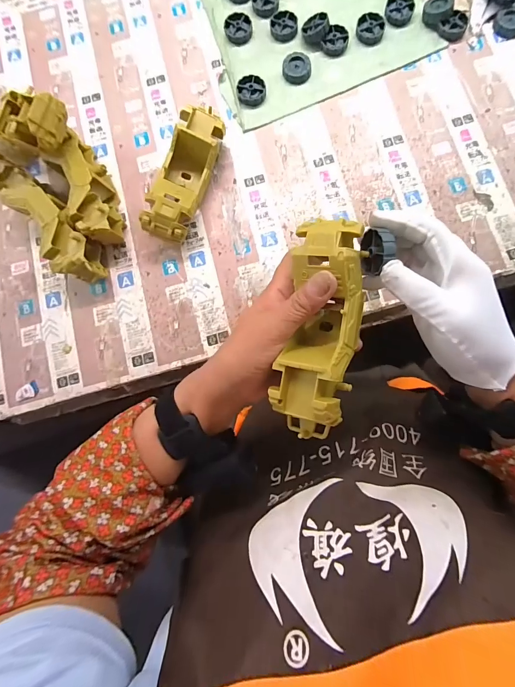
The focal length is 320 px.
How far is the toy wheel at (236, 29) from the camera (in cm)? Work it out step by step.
Edge pixels: (238, 12), (238, 46)
True span: about 4.8 cm
Apparent span = 46 - 12 = 34 px
Distance from the camera = focal length * true span / apparent span = 320 * 4.8 / 34 = 45.2 cm
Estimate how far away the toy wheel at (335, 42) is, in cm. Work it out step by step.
Edge pixels: (334, 24), (334, 57)
True span: about 4.5 cm
Apparent span = 57 - 24 = 33 px
Distance from the camera = focal length * true span / apparent span = 320 * 4.5 / 33 = 43.6 cm
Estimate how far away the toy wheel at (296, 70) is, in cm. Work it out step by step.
Edge pixels: (296, 52), (296, 85)
True span: about 4.6 cm
Apparent span = 85 - 52 = 33 px
Distance from the camera = focal length * true span / apparent span = 320 * 4.6 / 33 = 44.6 cm
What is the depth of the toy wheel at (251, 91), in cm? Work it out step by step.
Edge pixels: (251, 74), (251, 108)
True span: about 4.5 cm
Apparent span = 108 - 74 = 34 px
Distance from the camera = focal length * true span / apparent span = 320 * 4.5 / 34 = 42.4 cm
